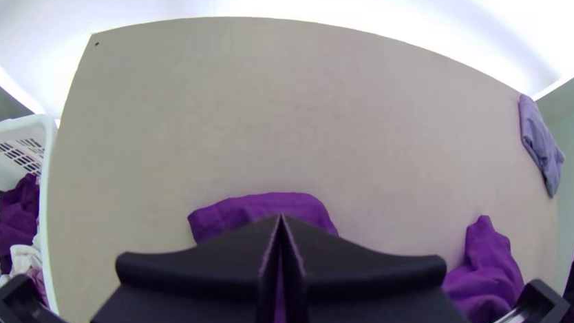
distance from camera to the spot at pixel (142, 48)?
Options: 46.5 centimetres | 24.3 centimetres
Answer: 24.3 centimetres
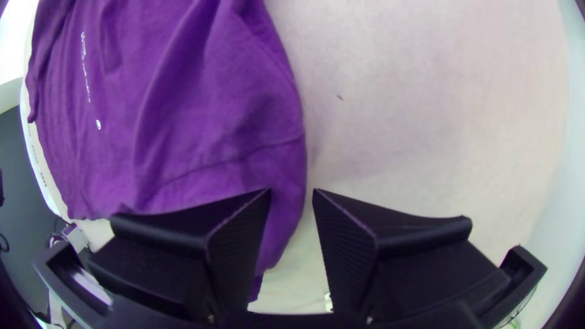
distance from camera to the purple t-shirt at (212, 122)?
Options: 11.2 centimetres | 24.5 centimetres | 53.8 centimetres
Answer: 11.2 centimetres
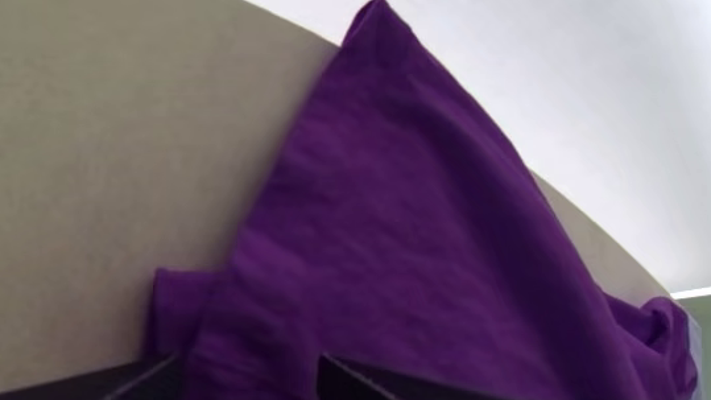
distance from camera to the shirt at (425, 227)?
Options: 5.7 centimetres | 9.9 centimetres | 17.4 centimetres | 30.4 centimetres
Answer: 17.4 centimetres
